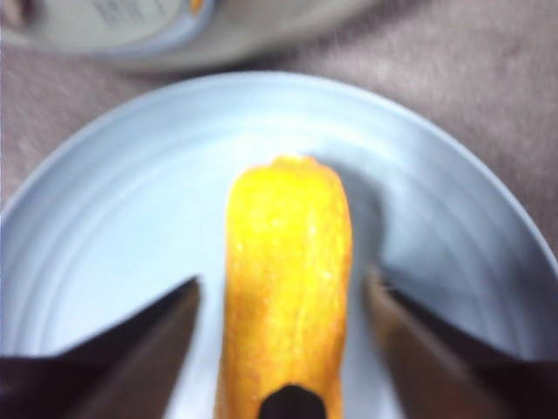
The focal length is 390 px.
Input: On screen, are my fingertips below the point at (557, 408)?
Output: no
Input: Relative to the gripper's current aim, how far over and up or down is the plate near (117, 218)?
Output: left: 6.7 cm / up: 1.2 cm
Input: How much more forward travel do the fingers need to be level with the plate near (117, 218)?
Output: 2.9 cm
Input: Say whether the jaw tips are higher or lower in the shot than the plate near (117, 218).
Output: lower
